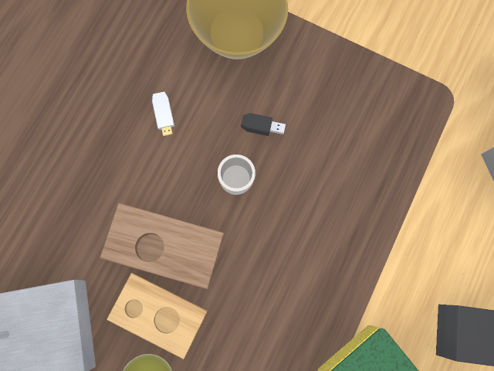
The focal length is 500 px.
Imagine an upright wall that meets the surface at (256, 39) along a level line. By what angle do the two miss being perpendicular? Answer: 0°
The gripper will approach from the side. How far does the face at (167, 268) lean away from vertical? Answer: 90°
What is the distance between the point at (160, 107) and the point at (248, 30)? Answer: 4in
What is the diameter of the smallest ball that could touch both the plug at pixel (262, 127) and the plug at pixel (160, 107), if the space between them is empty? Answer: 2in
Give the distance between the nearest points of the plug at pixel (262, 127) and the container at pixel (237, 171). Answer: 1in
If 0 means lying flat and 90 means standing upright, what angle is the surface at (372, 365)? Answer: 0°
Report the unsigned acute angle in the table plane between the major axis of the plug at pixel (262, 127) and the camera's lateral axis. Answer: 12°
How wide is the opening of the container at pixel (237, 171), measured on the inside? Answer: 1in
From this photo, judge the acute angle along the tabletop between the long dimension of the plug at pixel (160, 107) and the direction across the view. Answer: 77°
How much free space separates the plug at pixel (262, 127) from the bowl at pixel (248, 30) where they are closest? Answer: 2in
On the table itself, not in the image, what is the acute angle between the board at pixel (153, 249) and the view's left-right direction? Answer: 16°
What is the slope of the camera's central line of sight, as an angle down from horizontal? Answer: 78°
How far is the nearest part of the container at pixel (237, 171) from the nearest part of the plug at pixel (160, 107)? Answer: 2in
